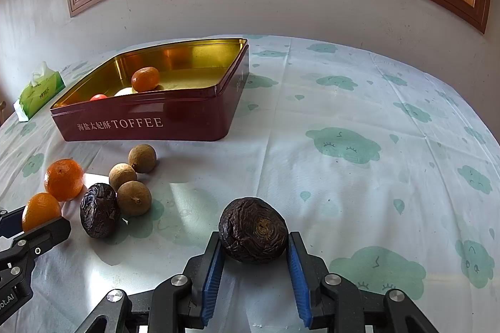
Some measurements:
Question: Is the breadth of the blackish crinkled fruit @ (253, 233) smaller than 0.082 metres? Yes or no?
Answer: yes

